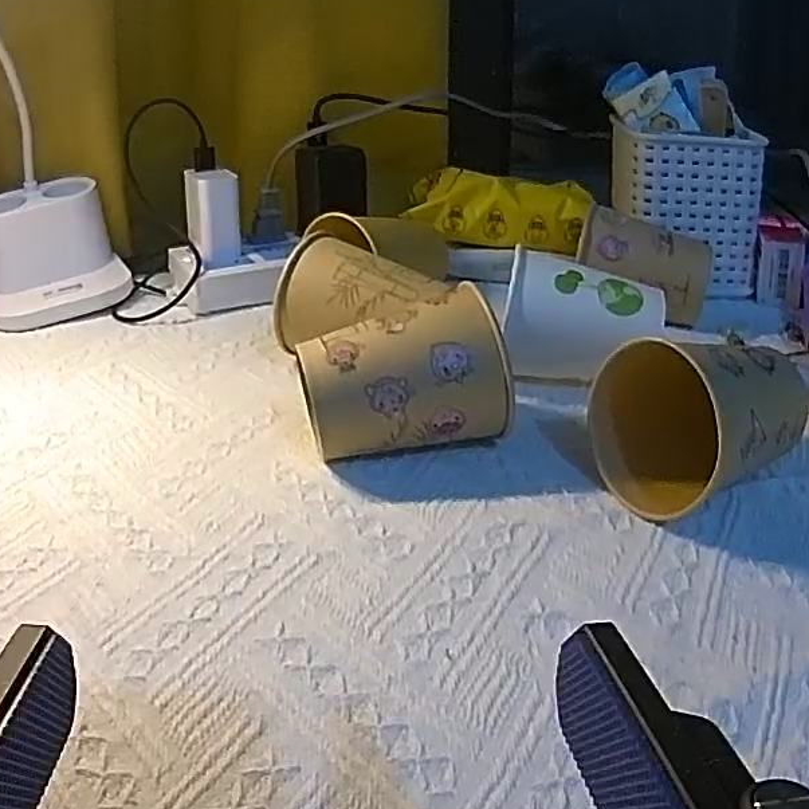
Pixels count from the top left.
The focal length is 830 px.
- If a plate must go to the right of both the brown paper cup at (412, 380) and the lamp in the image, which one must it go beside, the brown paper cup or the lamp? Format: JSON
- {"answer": "the brown paper cup"}
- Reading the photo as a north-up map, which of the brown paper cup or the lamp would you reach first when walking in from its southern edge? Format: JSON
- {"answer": "the brown paper cup"}
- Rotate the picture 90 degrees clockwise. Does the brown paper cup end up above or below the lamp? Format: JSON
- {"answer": "below"}
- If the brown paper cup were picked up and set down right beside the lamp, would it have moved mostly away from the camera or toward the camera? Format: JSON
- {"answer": "away from the camera"}
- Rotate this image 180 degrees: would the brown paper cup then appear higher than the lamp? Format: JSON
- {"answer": "yes"}
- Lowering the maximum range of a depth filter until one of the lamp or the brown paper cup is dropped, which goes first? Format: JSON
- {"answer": "the lamp"}
